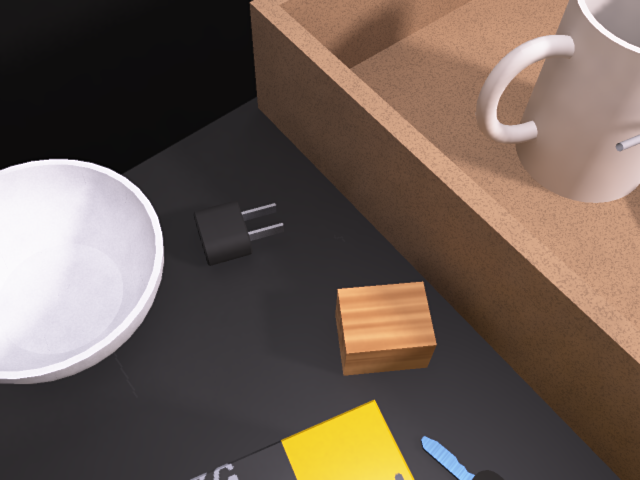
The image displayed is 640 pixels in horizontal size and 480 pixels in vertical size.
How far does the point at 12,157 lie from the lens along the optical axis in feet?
2.046

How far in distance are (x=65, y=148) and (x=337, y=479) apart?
0.531 metres

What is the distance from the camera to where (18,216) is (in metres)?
0.335

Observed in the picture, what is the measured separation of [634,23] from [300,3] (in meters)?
0.170

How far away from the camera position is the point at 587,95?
1.022ft

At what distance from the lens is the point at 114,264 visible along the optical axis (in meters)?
0.338

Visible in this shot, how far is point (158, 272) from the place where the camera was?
0.295 m

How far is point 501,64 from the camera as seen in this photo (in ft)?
1.017

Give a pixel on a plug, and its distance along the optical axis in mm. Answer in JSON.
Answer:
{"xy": [230, 230], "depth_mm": 334}

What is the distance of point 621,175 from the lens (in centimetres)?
34.6

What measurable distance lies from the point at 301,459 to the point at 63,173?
188 millimetres

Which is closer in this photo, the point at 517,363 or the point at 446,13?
the point at 517,363

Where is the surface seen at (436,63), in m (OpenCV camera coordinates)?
(0.071, -0.108, 0.418)

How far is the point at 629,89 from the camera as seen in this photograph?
0.974 feet

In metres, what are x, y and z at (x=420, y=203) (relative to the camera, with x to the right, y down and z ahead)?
(0.045, -0.016, 0.305)

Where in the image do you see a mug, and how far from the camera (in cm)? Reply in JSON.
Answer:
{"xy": [576, 102], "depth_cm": 31.9}

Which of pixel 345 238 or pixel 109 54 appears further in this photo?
pixel 109 54

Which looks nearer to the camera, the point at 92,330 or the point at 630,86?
the point at 630,86

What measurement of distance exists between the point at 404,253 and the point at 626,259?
4.45 inches
